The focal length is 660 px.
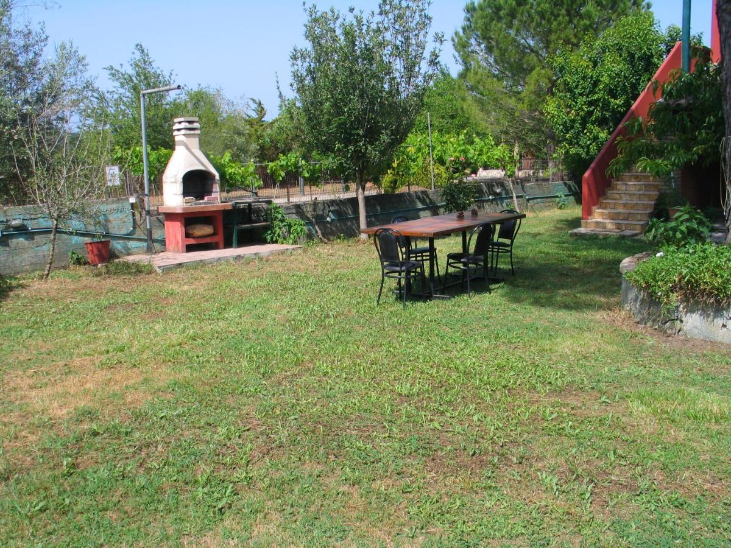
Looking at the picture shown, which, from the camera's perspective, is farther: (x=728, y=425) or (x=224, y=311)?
(x=224, y=311)

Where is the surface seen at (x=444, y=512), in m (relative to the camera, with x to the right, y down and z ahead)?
(0.40, 1.22, 3.36)

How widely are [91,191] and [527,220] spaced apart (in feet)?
32.9

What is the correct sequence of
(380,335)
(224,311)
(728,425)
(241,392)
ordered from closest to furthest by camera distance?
1. (728,425)
2. (241,392)
3. (380,335)
4. (224,311)

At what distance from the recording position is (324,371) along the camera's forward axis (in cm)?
545

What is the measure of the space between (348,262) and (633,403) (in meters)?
6.83

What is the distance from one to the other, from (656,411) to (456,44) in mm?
21046

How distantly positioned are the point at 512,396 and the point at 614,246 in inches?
292

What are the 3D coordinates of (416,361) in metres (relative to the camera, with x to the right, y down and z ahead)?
(0.44, 0.75, 5.62)

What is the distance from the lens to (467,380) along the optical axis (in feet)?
16.9

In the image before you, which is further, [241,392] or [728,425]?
[241,392]

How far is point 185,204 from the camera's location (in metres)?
11.6

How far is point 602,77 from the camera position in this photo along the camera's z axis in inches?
575

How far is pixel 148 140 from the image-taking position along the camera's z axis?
2336 cm

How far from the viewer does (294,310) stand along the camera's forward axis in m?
7.56

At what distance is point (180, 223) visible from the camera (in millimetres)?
11578

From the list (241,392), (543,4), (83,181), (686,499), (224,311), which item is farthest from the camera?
(543,4)

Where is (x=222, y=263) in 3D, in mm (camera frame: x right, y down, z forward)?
(-2362, -176, 10914)

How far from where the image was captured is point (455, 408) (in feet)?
15.2

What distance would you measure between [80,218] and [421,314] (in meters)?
6.13

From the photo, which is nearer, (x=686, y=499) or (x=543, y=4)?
(x=686, y=499)

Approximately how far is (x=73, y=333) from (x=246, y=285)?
2.70 m

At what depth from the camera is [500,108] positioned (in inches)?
855
